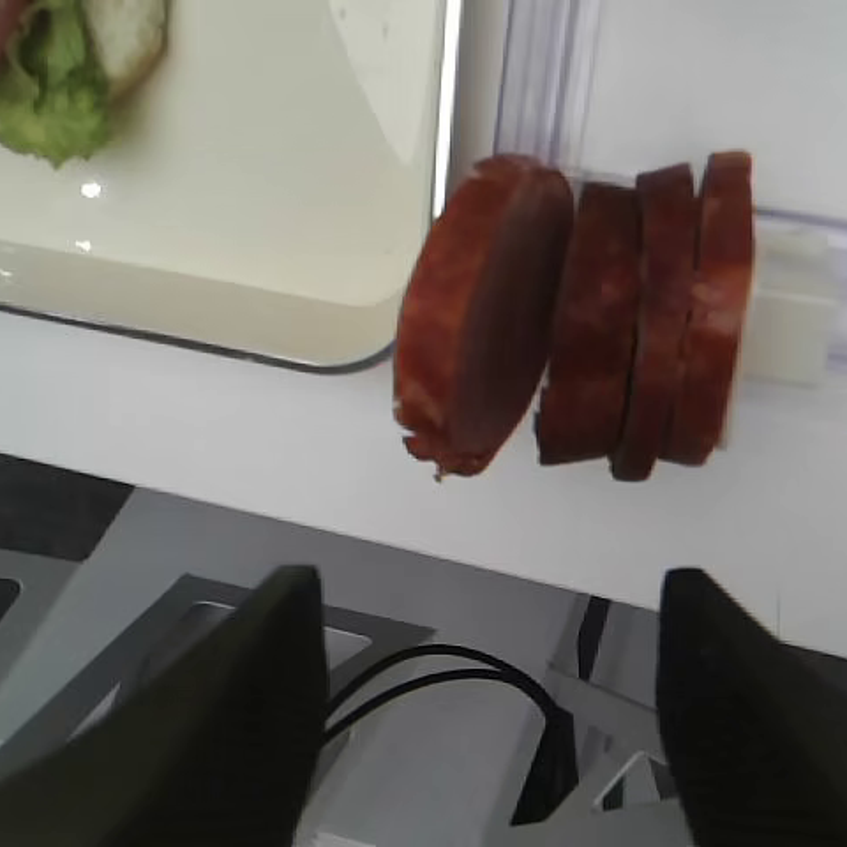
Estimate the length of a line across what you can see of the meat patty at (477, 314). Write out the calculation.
Real size ~ 6.4 cm
Opposite edges: (448, 473), (506, 157)
Size in the image = sqrt((506 - 448)**2 + (473 - 157)**2) = 321 px
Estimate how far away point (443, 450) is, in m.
0.168
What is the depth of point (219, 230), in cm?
22.8
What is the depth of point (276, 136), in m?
0.215
